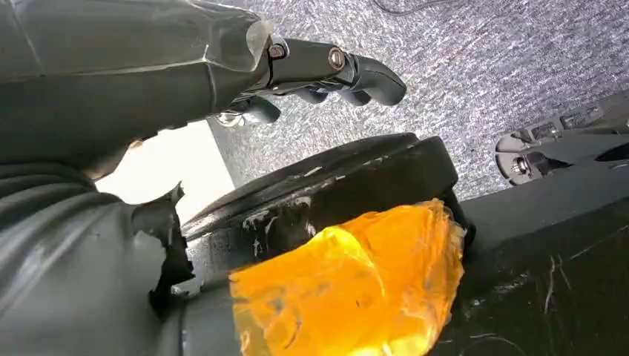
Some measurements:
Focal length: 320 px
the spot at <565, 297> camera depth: 99 mm
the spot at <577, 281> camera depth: 101 mm
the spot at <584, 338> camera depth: 96 mm
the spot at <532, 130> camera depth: 395 mm
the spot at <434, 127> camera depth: 484 mm
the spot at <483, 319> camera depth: 92 mm
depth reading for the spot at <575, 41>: 348 mm
